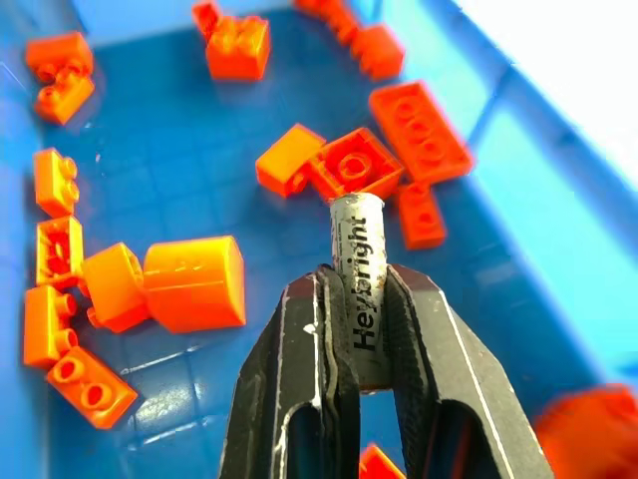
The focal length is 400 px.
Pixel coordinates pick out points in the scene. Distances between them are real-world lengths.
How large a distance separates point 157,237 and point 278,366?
13.9 centimetres

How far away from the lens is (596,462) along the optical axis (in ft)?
0.405

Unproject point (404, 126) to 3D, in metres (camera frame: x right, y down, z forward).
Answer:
(0.045, -0.058, 0.200)

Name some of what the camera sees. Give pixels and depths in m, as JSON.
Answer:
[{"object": "silver-grey battery", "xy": [360, 269], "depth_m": 0.092}]

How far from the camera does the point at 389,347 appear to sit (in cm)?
8.5

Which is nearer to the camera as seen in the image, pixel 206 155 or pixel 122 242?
pixel 122 242

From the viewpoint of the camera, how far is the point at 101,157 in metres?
0.205

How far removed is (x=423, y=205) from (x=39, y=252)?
0.547 ft

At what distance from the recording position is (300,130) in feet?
0.632

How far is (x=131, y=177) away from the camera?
19.9 cm

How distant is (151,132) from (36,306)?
0.352ft

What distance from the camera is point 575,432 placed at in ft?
0.419

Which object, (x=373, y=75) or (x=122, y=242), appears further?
(x=373, y=75)

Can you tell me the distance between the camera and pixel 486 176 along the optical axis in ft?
0.603

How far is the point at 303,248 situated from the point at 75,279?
0.096m

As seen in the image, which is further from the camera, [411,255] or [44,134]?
[44,134]

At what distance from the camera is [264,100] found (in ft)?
0.733

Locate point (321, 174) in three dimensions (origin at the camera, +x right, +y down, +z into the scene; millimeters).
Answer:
(3, -29, 175)
